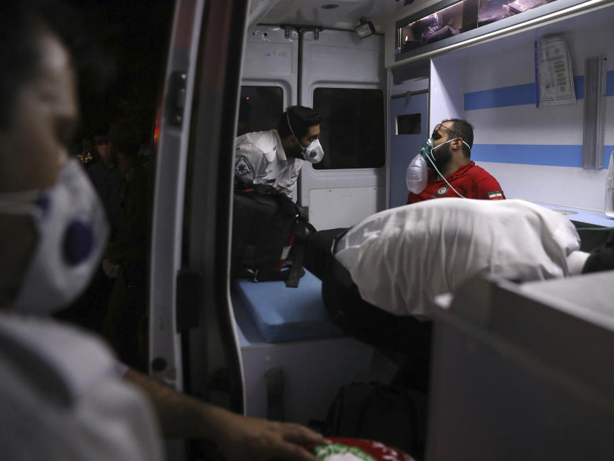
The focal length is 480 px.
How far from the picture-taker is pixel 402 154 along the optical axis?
485 centimetres

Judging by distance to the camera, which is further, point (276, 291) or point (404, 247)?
point (276, 291)

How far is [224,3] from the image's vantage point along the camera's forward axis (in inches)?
48.4

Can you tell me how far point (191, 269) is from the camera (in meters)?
1.32

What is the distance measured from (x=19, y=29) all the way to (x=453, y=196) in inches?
129

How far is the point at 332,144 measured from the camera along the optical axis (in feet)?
16.2

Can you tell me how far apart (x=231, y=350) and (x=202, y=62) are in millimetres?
811

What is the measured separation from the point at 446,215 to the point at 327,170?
354 cm

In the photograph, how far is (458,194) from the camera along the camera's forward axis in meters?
3.43

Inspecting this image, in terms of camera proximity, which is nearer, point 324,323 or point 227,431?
point 227,431

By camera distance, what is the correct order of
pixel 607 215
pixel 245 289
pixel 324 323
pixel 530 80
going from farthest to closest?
pixel 530 80 > pixel 607 215 > pixel 245 289 > pixel 324 323

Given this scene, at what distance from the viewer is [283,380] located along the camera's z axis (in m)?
2.01

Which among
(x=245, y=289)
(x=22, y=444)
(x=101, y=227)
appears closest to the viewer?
(x=22, y=444)

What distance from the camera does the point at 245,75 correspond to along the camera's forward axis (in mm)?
4533

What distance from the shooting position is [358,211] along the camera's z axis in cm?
521

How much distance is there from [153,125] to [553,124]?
3431 mm

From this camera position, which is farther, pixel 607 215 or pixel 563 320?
pixel 607 215

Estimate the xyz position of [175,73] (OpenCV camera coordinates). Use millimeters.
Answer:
(-310, -369, 1136)

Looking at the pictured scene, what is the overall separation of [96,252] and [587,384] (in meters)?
0.66

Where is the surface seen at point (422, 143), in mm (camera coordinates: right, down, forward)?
(1068, -805, 4521)

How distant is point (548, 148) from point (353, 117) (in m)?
1.91

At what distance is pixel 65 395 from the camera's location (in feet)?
1.36

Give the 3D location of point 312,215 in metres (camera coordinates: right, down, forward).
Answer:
(0.06, -0.16, 5.00)
